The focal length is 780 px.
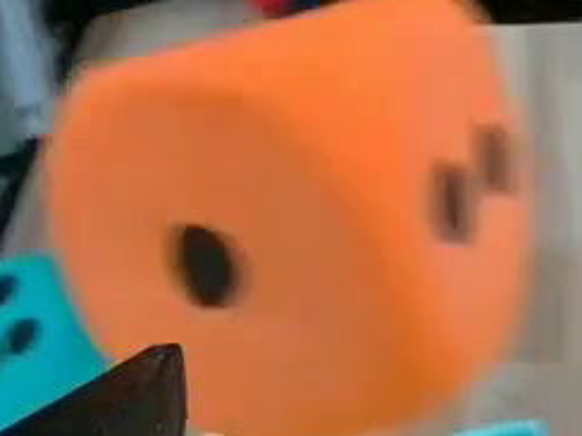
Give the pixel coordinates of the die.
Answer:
(287, 208)

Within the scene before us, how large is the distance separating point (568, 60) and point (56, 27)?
0.357 metres

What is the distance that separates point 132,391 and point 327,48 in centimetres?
6.1

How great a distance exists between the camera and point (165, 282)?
14.3 cm

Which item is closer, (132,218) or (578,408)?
(132,218)

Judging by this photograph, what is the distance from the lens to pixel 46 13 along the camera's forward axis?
553 mm

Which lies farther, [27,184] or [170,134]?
[27,184]

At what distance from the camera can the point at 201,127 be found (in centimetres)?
12.2

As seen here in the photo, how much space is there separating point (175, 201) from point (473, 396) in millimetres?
210

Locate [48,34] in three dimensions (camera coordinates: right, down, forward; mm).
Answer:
(-165, -126, 557)

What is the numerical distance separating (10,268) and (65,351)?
0.172 feet

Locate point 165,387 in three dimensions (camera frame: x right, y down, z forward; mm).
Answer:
(-15, 21, 96)

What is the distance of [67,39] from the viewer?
0.563m

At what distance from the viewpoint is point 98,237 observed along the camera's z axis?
14.5 cm

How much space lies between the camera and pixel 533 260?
32.8 cm

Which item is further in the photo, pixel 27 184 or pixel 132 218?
pixel 27 184

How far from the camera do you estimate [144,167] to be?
13.1 cm

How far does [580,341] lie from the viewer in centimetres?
30.0
